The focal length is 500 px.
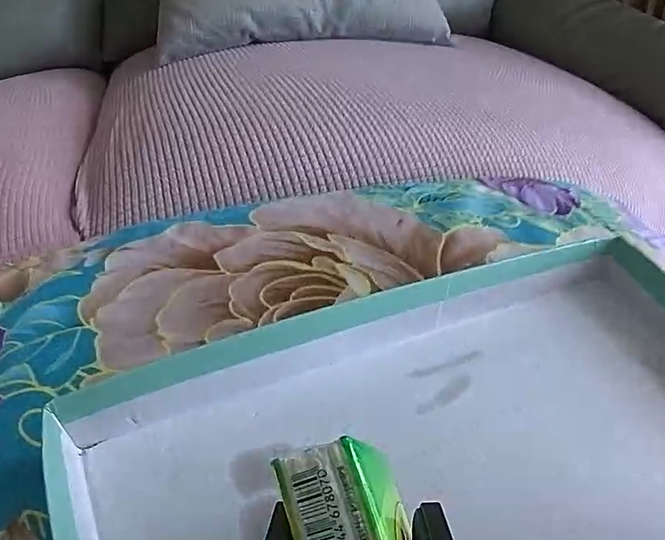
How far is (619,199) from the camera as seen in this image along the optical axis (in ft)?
1.53

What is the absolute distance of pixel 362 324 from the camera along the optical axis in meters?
0.20

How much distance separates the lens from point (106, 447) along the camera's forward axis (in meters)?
0.17

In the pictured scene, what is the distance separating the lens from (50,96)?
55.5 centimetres

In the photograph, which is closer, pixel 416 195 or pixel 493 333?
pixel 493 333

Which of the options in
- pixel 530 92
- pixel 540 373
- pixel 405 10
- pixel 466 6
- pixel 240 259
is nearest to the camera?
pixel 540 373

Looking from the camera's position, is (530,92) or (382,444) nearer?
(382,444)

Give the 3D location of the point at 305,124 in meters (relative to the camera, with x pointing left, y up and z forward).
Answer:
(0.023, 0.125, 0.414)

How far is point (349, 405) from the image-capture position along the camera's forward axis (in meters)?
0.19

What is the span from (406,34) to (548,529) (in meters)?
0.66

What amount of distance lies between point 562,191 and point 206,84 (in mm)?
358

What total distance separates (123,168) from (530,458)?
1.190 ft

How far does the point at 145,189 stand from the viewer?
0.36 metres

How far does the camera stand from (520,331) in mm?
225

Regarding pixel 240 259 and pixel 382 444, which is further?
pixel 240 259

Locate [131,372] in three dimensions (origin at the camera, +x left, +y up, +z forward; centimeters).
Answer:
(7.2, -3.3, 16.5)

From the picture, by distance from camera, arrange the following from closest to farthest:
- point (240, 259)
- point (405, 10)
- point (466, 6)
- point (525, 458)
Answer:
point (525, 458) → point (240, 259) → point (405, 10) → point (466, 6)

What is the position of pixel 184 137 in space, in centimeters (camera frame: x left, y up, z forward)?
(12.3, 11.6, 40.0)

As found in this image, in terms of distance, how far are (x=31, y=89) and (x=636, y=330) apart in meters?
0.72

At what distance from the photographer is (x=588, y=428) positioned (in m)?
0.18

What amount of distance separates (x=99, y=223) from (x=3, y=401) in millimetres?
195

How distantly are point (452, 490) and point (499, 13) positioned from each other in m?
1.00

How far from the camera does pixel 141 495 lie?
0.15 metres
